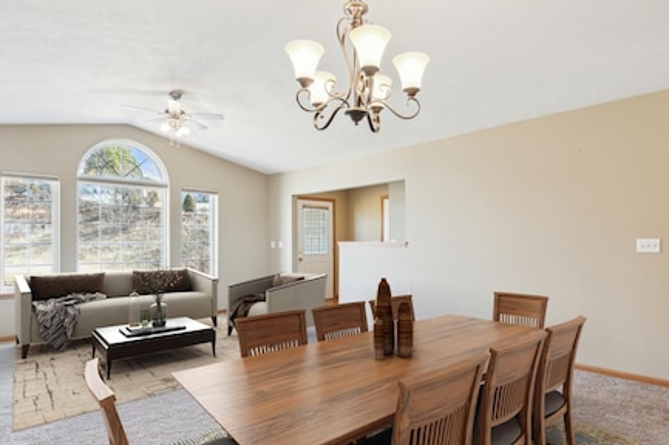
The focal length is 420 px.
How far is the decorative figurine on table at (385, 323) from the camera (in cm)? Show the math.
Edge pixels: (384, 277), (384, 358)
Real size ≈ 39.4 cm
Size in pixels = 358 - 277 = 81 px
Distance from the camera = focal length * real size / size in pixels = 420 * 39.4 / 81 = 204.3 cm
